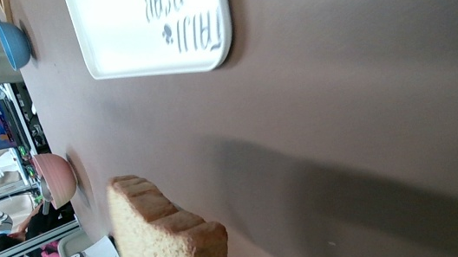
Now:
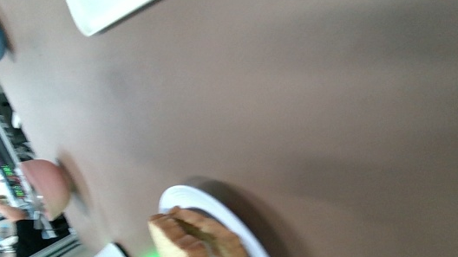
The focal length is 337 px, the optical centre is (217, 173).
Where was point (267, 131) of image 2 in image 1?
[209, 183]
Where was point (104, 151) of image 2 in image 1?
[104, 161]
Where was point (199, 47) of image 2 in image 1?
[169, 113]
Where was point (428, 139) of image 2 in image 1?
[291, 216]
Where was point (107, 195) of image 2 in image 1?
[105, 196]
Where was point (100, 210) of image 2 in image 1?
[99, 206]
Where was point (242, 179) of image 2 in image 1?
[196, 211]
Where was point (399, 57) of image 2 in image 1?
[274, 163]
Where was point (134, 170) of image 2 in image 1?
hidden
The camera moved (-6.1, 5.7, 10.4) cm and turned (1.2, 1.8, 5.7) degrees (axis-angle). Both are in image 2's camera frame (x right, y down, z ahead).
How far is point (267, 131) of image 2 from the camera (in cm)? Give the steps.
Match in image 1: (209, 183)
Lens distortion: small
With the camera's turn undone = (209, 183) rotated by (-1.2, -1.8, -5.7) degrees = (200, 191)
Shift in x = 200 − 267 = -67 px
Pixels from centre = 200 − 217 = -17 px
Depth = (focal length × move right − pixels from centre × move ahead) / shift = (337 × (-6.1) − (-17) × 10.4) / (-67) = (-2055.7 − (-176.8)) / (-67) = -1878.9 / (-67) = 28.0 cm
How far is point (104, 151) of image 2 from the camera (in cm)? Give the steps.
Match in image 1: (104, 161)
Lens distortion: small
With the camera's turn undone = (104, 161) rotated by (-1.2, -1.8, -5.7) degrees = (92, 180)
Shift in y = 180 − 151 = 29 px
Pixels from centre = 180 − 173 = 7 px
Depth = (focal length × move down − pixels from centre × move ahead) / shift = (337 × 5.7 − 7 × 10.4) / 29 = (1920.9 − 72.8) / 29 = 1848.1 / 29 = 63.7 cm
